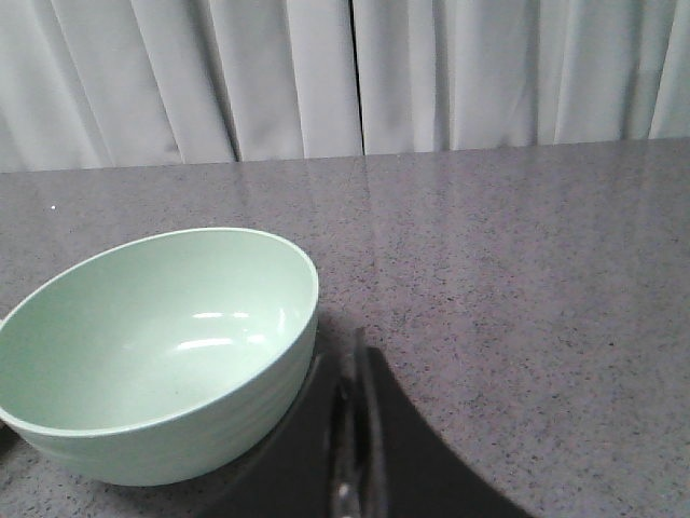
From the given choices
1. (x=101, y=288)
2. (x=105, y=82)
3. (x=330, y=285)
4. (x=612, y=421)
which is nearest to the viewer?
(x=612, y=421)

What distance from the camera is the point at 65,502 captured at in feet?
1.088

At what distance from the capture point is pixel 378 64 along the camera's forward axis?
0.715 metres

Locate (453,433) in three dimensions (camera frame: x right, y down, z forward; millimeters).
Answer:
(72, 121, 346)

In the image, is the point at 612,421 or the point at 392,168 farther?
the point at 392,168

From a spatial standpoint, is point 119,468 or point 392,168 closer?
point 119,468

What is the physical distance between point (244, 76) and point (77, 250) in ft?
1.058

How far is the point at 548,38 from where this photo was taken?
676 mm

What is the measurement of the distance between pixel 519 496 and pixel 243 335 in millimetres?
221

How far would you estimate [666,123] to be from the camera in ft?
2.346

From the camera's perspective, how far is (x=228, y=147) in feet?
2.655

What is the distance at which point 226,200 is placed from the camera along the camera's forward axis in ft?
2.298

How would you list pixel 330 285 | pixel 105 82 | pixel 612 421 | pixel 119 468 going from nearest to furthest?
1. pixel 119 468
2. pixel 612 421
3. pixel 330 285
4. pixel 105 82

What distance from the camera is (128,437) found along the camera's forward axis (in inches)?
9.66

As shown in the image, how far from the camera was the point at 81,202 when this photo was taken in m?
0.744

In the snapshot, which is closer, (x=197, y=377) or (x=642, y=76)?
(x=197, y=377)

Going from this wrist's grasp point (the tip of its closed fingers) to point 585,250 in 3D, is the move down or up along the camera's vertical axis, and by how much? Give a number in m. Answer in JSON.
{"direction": "up", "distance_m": 0.028}

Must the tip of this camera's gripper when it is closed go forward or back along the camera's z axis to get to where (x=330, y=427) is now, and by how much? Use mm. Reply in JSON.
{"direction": "back", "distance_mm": 34}

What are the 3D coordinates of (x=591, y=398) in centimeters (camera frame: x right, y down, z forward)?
(16.7, 10.2, 35.8)

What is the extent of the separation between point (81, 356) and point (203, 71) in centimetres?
50.0

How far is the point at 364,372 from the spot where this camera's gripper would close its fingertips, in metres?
0.018

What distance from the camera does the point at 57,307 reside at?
0.366m

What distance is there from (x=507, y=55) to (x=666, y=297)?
1.256ft

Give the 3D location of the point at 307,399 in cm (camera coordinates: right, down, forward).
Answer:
(-0.6, 2.6, 9.1)

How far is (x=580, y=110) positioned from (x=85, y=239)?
2.156ft

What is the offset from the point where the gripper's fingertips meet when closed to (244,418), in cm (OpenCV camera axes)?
(-5.3, 5.7, 15.9)

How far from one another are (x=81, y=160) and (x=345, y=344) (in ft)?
2.092
